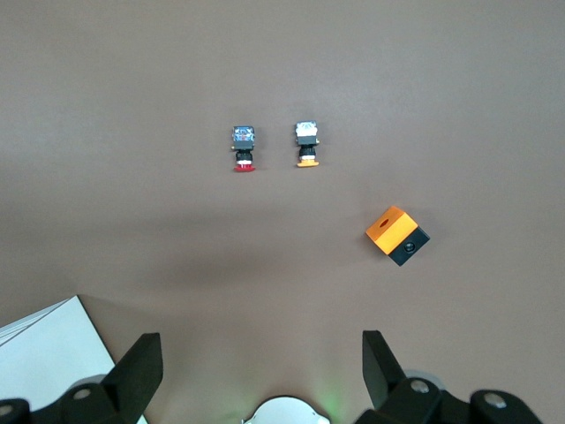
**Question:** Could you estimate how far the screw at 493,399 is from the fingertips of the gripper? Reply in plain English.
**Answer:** The screw at 493,399 is located 10cm from the end effector's fingertips.

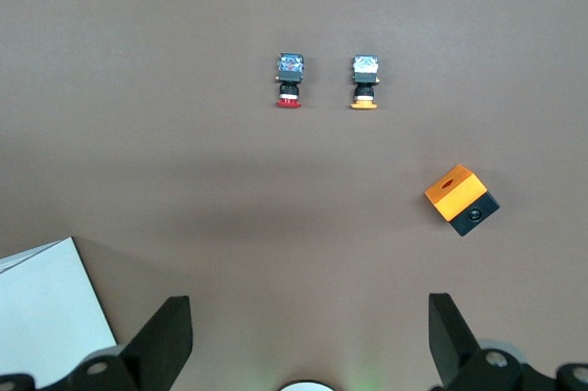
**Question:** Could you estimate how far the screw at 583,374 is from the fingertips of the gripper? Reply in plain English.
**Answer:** The screw at 583,374 is located 10cm from the end effector's fingertips.

